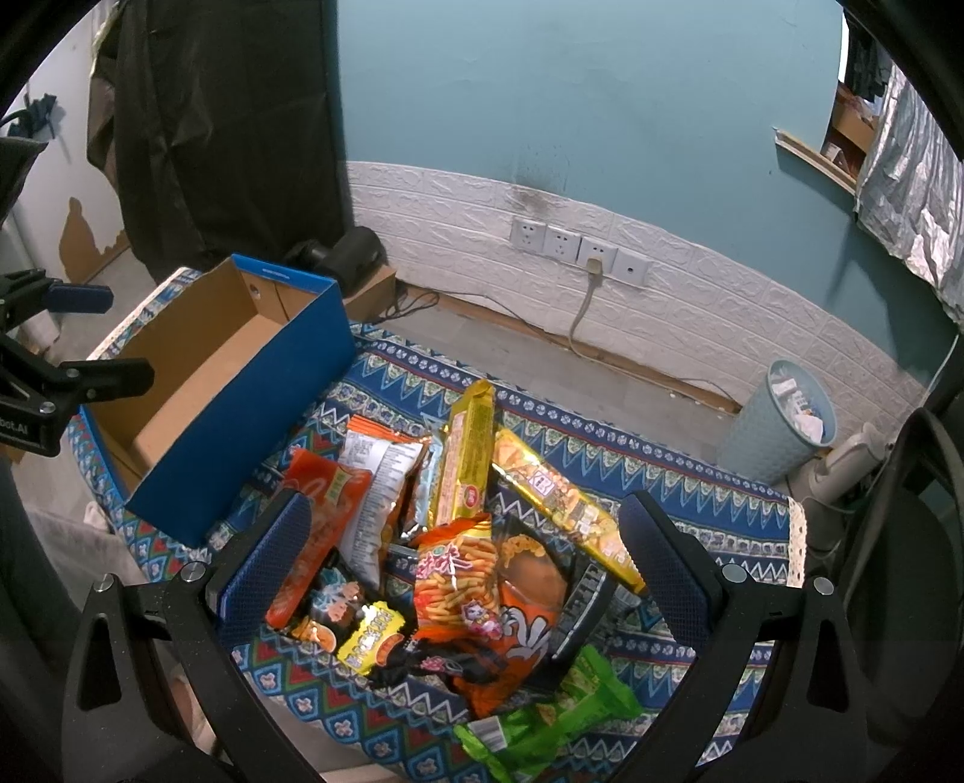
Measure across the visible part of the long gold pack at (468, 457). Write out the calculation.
Physical size ~ 4.5 cm
Endpoints: (442, 452), (490, 461)
Size in pixels = sqrt((490 - 442)**2 + (461 - 452)**2) = 49 px
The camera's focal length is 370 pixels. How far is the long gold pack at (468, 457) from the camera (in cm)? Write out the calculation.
Distance = focal length * physical size / size in pixels = 370 * 4.5 / 49 = 34.0 cm
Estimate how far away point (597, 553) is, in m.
0.298
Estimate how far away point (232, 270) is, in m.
0.439
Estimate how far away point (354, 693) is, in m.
0.214
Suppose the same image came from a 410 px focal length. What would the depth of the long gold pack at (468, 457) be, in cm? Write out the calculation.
Distance = focal length * physical size / size in pixels = 410 * 4.5 / 49 = 37.7 cm
